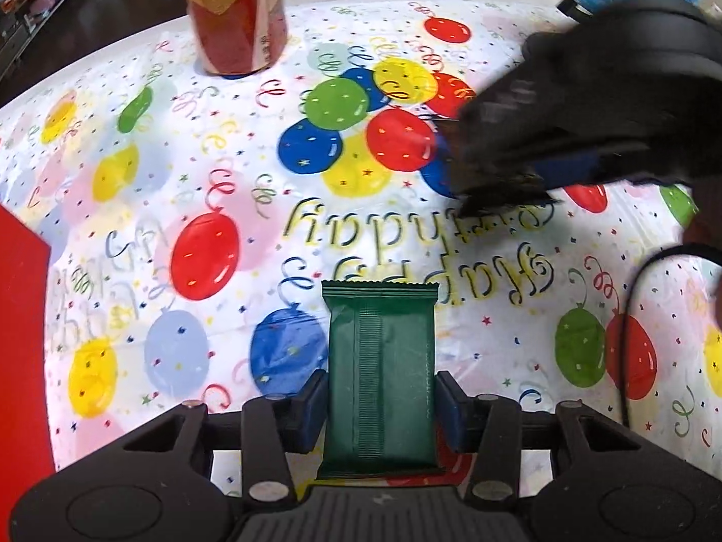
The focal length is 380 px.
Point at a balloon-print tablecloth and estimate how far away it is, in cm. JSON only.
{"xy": [206, 178], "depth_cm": 20.8}
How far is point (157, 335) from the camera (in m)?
0.17
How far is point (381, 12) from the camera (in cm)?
28.6
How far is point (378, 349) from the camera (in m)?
0.15
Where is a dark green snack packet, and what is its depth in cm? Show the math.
Position in the image: (381, 346)
Edges: (379, 281), (379, 475)
Apparent size = 475 - 281 = 194 px
Real size ≈ 8.0 cm
Distance = focal length · real size / apparent size = 380 · 8.0 / 194 = 15.7 cm
